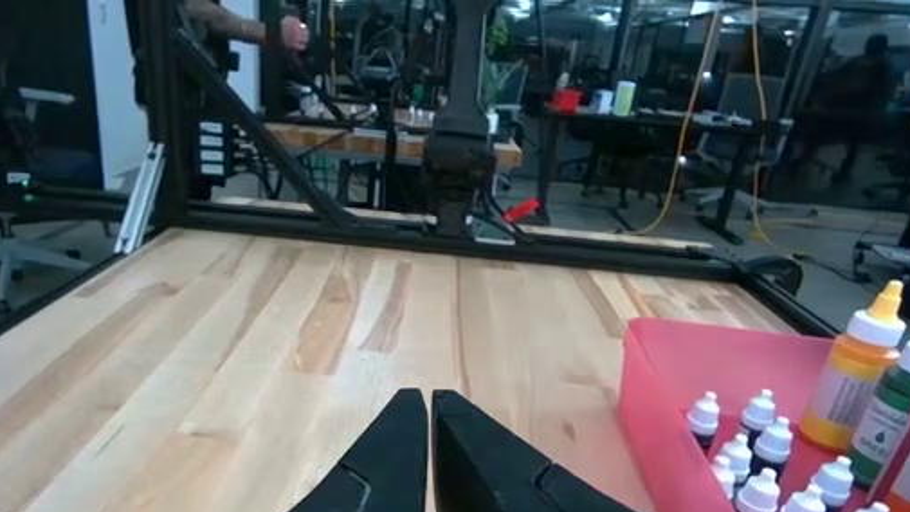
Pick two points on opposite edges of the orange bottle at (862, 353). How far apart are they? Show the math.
True size ≈ 11.8 cm
Edges: (813, 442), (902, 284)
Apparent size = √((902 − 813)² + (442 − 284)²) = 181 px
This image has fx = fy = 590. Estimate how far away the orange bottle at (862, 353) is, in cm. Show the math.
Distance from the camera = focal length × true size ÷ apparent size = 590 × 11.8 ÷ 181 = 38.5 cm
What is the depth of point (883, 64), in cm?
355.3
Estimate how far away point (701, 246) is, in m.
0.789
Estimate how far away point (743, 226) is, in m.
3.835
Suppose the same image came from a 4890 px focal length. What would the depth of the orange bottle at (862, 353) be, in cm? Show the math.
Distance from the camera = focal length × true size ÷ apparent size = 4890 × 11.8 ÷ 181 = 318.8 cm
